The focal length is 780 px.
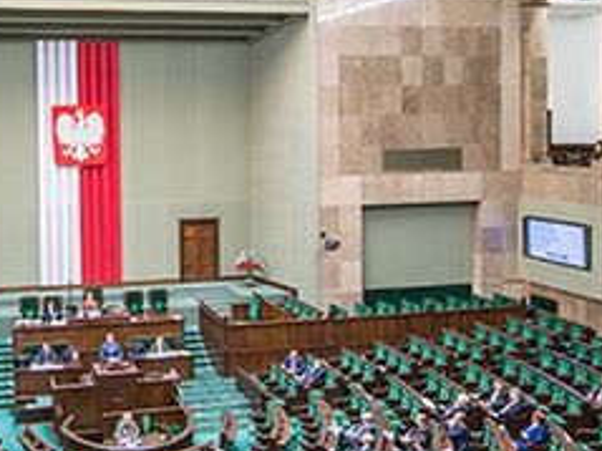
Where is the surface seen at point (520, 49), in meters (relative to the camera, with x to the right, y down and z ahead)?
(4.92, -4.25, 20.01)

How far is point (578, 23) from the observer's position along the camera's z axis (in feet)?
88.1

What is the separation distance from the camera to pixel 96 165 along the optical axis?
19574 mm

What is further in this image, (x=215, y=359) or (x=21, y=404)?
(x=215, y=359)

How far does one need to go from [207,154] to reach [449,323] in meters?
7.63

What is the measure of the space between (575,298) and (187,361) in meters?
9.09

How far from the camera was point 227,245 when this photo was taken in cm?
2138

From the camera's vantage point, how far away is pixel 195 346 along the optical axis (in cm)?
1627

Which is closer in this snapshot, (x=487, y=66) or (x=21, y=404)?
(x=21, y=404)

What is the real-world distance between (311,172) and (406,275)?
138 inches

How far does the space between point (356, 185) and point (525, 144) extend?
4.35 metres

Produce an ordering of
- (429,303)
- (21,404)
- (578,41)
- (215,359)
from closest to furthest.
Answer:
(21,404)
(215,359)
(429,303)
(578,41)

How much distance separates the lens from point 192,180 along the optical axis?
20834 millimetres

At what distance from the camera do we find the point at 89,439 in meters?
11.9

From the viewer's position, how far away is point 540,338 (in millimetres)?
16247

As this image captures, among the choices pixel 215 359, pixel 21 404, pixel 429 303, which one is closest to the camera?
pixel 21 404

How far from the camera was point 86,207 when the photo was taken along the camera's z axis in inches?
771

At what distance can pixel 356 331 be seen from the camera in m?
16.0

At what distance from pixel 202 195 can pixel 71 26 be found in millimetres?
5776

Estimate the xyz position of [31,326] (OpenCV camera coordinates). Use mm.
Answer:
(-5167, 1968, 14460)

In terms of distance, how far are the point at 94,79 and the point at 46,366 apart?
8.79 metres

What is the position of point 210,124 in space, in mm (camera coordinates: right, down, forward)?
(-2497, -2727, 20985)
